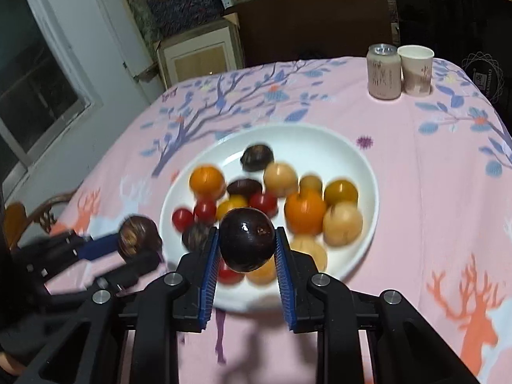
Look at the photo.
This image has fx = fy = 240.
Measured in real life, the narrower of the dark round fruit seen at (247, 239) and the paper cup is the dark round fruit.
Carrying the dark round fruit seen at (247, 239) to the paper cup means a horizontal move to the right in the frame.
the depth move for the dark round fruit seen at (247, 239) to reach the red tomato seen at (182, 216), relative to the camera, is farther
